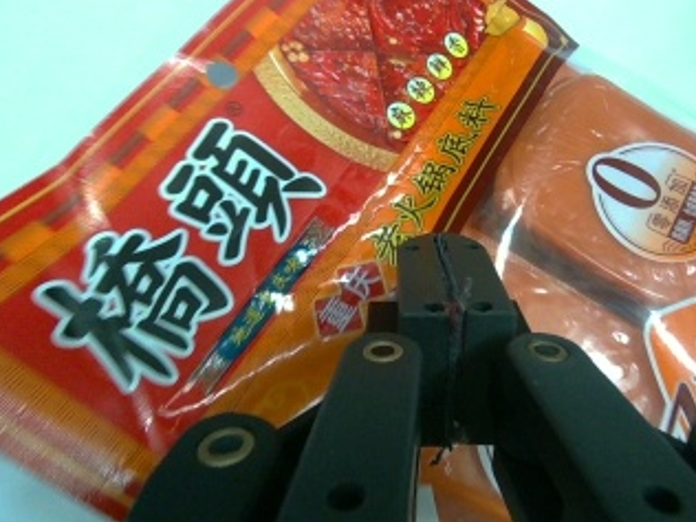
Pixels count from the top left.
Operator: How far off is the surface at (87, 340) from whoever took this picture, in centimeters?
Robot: I'd say 11.3cm.
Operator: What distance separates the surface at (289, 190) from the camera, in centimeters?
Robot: About 12.6cm from the camera.
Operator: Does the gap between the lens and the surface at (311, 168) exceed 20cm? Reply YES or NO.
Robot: NO
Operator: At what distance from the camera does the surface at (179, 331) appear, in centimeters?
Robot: I'd say 11.5cm.
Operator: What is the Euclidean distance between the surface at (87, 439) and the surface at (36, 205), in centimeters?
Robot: ~5.7cm
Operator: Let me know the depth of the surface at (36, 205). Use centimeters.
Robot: The depth is 12.2cm.
